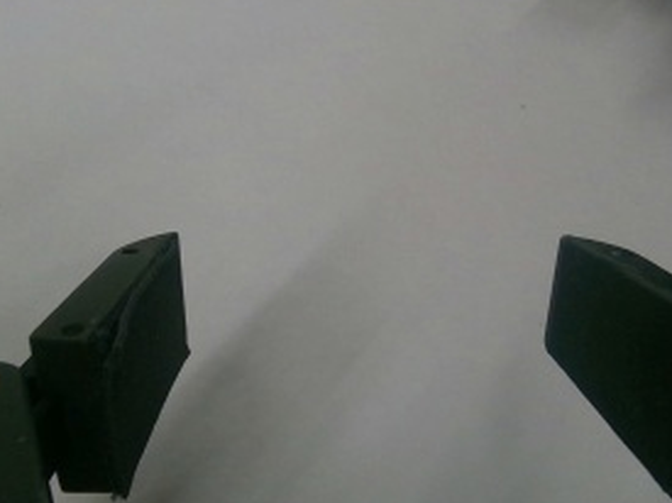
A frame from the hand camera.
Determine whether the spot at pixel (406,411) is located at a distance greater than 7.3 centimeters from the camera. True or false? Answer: True
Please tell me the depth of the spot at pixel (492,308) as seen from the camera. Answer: Roughly 16.8 centimeters
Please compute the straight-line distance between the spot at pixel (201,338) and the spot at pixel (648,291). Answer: Roughly 10.2 centimeters
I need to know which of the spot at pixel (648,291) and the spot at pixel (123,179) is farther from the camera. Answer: The spot at pixel (123,179)
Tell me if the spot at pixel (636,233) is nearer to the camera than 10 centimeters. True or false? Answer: False
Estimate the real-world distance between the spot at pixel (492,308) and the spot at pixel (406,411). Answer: Roughly 4.6 centimeters
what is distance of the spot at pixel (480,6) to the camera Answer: Roughly 24.9 centimeters
